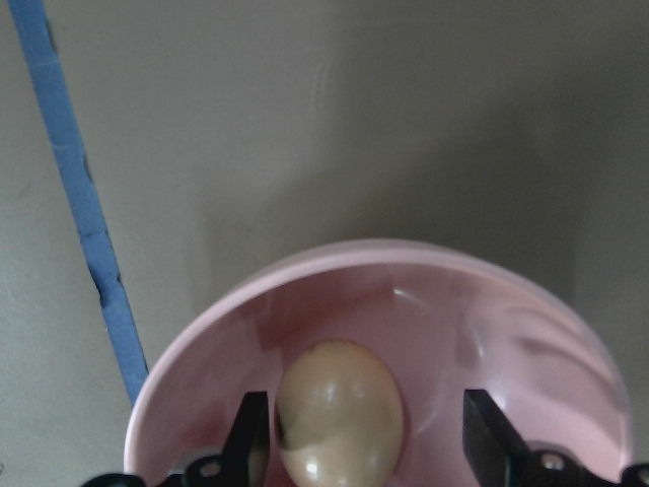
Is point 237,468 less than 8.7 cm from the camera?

No.

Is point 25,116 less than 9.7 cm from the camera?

No.

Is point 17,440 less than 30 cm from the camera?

Yes.

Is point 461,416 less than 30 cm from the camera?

Yes.

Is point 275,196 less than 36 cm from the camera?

Yes.

